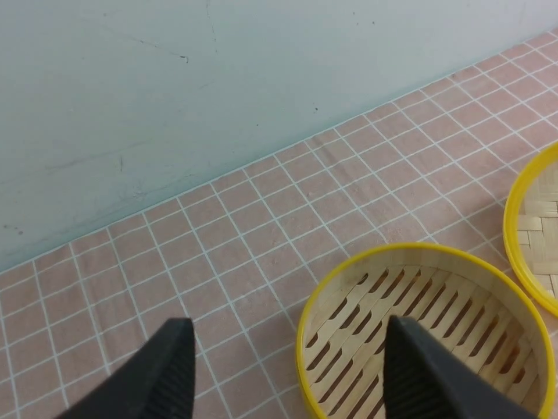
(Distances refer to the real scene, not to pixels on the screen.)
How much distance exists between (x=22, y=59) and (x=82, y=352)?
12.05 inches

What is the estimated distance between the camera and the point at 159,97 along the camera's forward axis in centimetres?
57.3

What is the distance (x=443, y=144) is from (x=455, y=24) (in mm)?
164

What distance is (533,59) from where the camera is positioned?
0.767 metres

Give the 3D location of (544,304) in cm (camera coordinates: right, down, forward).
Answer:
(26.1, 9.3, 52.1)

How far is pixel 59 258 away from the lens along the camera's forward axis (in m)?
0.649

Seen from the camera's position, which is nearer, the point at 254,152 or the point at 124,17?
the point at 124,17

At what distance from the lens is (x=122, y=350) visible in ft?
1.840

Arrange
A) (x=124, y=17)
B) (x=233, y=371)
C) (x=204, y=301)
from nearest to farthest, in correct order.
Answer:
(x=124, y=17)
(x=233, y=371)
(x=204, y=301)

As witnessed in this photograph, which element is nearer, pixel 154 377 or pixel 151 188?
pixel 154 377

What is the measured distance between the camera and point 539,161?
1.861ft

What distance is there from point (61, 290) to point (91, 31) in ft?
0.995

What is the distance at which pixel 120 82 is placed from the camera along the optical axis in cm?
53.8

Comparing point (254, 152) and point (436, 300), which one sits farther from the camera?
point (254, 152)

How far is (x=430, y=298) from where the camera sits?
523 mm

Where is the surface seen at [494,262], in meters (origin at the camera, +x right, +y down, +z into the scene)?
(0.231, 0.057, 0.568)

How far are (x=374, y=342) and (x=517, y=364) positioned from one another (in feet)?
0.407

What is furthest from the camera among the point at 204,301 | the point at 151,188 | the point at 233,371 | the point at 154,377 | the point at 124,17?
the point at 151,188

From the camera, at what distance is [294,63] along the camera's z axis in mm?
626

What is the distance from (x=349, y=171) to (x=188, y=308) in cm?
26.5

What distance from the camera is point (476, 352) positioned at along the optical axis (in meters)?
0.486

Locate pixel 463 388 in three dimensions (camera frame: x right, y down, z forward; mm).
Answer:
(30, 29, 85)

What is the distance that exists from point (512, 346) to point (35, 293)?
52.1cm
